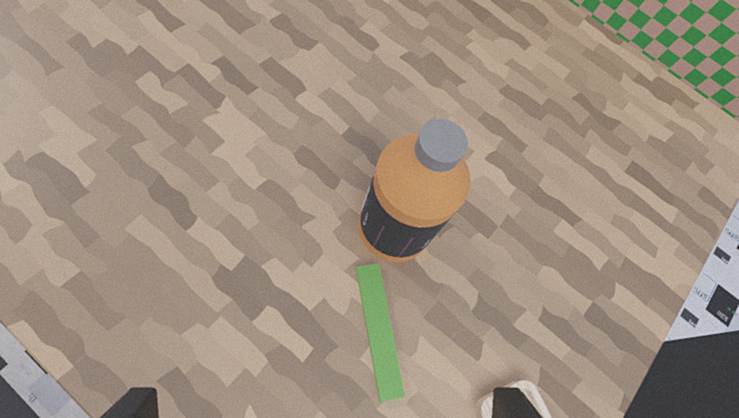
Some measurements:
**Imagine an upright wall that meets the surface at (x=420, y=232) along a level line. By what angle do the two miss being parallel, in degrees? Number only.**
0

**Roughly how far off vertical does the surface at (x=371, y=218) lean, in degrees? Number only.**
0

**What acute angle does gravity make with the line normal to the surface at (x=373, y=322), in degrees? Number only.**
0

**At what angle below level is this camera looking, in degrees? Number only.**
67

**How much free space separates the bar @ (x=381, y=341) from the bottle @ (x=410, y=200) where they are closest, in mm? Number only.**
6

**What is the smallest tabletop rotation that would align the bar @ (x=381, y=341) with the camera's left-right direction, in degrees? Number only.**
79

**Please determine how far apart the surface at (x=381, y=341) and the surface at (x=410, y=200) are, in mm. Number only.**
136

